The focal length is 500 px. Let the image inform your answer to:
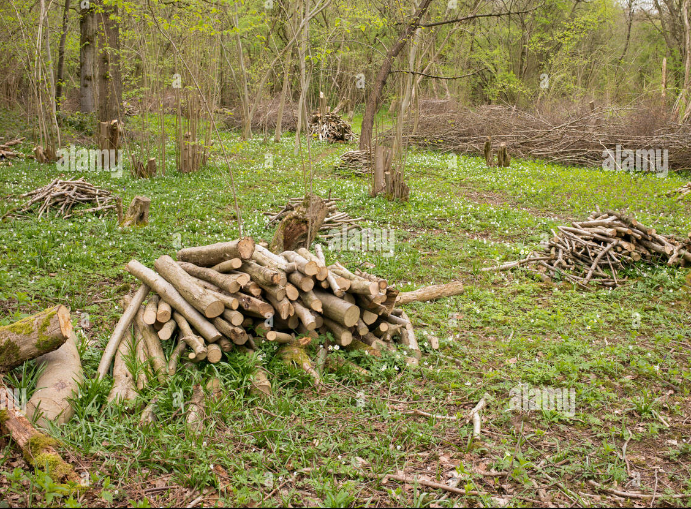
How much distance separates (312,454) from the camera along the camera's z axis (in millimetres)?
3621

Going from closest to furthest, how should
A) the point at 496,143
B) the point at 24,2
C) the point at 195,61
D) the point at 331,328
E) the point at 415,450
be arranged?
the point at 415,450 < the point at 331,328 < the point at 195,61 < the point at 24,2 < the point at 496,143

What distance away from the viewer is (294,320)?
16.2 feet

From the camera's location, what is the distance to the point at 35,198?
9.43 metres

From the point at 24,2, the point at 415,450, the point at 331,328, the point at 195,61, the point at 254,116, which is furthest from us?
the point at 254,116

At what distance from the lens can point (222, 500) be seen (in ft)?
10.2

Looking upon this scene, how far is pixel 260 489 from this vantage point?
10.5 feet

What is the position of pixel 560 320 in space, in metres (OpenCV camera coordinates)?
(2.61, 0.80, 5.99)

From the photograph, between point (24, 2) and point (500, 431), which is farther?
point (24, 2)

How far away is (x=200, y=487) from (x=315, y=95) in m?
27.9

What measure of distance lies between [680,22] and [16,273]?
29.3 m

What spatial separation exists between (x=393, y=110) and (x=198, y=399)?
472 inches

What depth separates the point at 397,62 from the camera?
14.3 m

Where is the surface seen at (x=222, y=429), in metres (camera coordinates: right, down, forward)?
(-0.96, 1.37, 3.91)

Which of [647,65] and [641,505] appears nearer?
[641,505]

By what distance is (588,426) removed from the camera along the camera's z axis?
159 inches

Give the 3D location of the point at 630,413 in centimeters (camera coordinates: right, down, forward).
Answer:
(244, 136, 418)

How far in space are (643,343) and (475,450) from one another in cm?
296

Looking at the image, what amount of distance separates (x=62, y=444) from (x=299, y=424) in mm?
1664

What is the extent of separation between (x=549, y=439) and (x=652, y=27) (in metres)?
34.2

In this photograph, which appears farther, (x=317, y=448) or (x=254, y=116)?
(x=254, y=116)

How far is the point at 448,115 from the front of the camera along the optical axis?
70.3 feet

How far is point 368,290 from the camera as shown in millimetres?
4881
